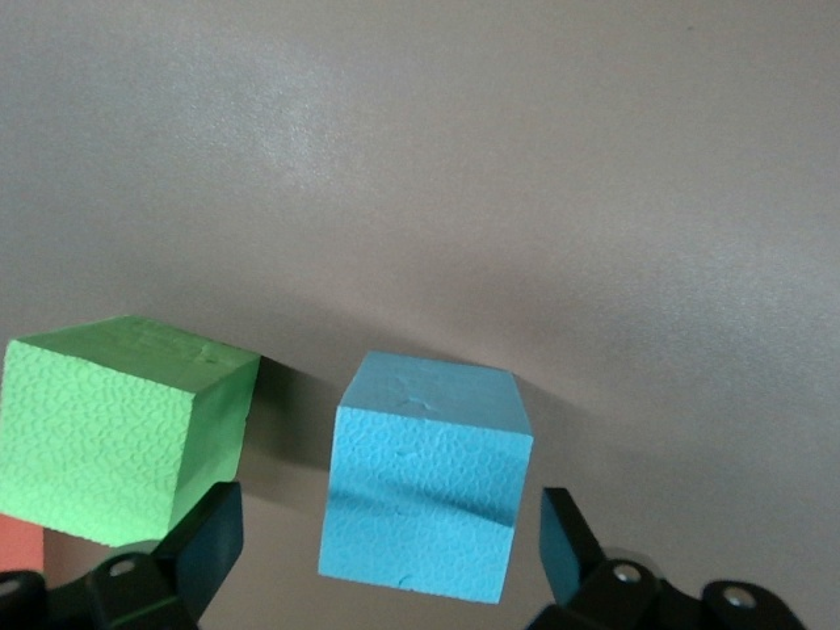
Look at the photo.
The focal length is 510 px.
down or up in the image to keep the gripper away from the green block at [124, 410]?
down
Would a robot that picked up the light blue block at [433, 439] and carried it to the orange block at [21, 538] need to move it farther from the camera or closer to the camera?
farther
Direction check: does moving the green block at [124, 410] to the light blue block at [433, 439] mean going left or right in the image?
right
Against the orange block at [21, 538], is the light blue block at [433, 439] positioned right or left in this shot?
right
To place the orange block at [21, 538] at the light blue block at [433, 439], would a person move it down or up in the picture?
up
